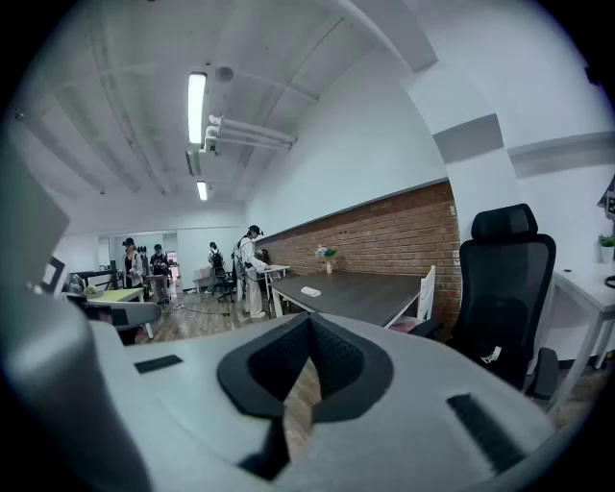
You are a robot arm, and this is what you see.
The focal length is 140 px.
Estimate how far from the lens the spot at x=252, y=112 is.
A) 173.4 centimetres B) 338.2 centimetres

A) 173.4 centimetres

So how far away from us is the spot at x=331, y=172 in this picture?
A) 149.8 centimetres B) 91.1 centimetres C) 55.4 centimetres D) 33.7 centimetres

A) 149.8 centimetres

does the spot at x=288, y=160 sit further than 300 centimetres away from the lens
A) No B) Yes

A) No

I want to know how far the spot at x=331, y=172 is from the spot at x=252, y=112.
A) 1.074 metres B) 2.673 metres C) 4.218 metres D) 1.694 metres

D) 1.694 metres

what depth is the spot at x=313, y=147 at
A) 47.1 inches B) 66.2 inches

B) 66.2 inches

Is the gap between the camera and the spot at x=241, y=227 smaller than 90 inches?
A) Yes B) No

B) No

